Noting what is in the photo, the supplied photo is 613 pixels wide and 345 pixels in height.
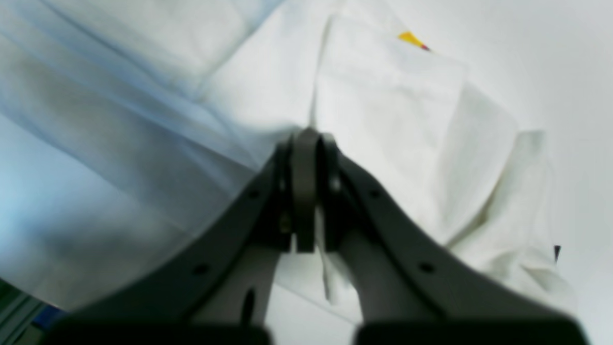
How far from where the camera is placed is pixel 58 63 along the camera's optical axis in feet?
0.462

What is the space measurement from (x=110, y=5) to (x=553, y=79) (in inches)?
9.72

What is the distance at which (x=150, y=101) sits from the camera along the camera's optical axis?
0.145 metres

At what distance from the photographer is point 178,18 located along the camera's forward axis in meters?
0.141

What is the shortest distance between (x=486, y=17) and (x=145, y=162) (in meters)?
0.206

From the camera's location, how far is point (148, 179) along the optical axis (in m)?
0.154

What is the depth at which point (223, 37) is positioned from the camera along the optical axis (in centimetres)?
14.4

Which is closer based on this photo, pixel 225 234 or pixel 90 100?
pixel 225 234

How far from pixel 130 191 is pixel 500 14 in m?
0.230

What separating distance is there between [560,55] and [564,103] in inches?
1.15

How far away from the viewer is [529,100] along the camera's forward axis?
168 mm

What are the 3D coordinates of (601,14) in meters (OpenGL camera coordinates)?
(0.175, 0.094, -0.156)

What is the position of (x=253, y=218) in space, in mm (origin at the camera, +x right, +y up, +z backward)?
(-14, -12, -75)

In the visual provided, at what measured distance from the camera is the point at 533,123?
172 mm

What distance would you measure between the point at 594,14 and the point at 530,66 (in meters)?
0.046

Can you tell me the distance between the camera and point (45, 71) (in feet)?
0.459

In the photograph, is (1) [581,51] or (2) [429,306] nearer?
(2) [429,306]

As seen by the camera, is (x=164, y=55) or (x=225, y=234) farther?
(x=164, y=55)

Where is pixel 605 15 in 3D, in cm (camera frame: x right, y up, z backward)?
(17.7, 9.3, -15.7)

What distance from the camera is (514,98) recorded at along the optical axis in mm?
168

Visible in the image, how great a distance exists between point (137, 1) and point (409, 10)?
0.140 metres
